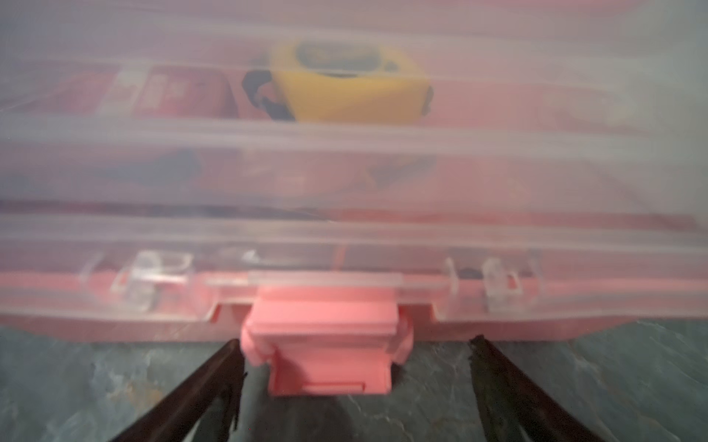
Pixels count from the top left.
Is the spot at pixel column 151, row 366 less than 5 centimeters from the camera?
Nope

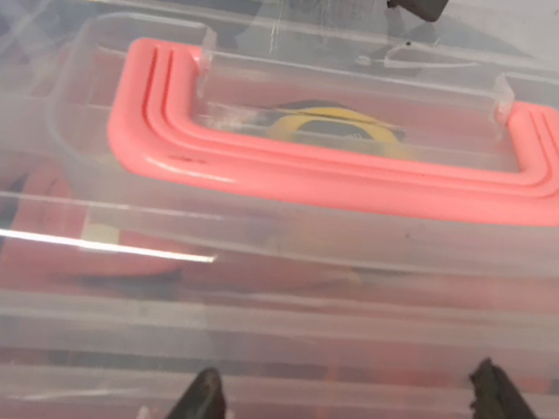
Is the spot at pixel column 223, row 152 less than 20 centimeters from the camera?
Yep

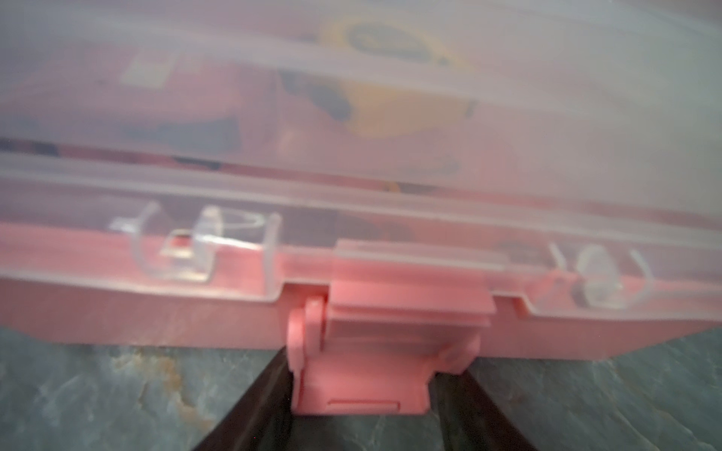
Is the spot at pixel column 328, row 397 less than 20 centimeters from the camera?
Yep

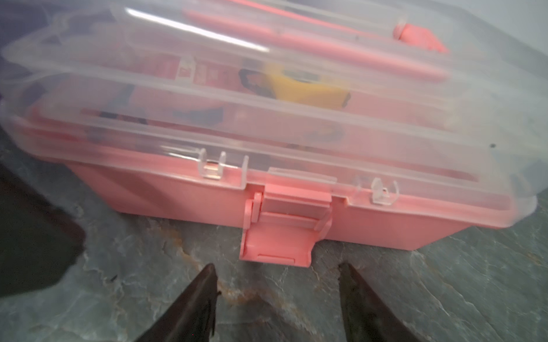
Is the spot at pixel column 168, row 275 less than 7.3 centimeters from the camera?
Nope

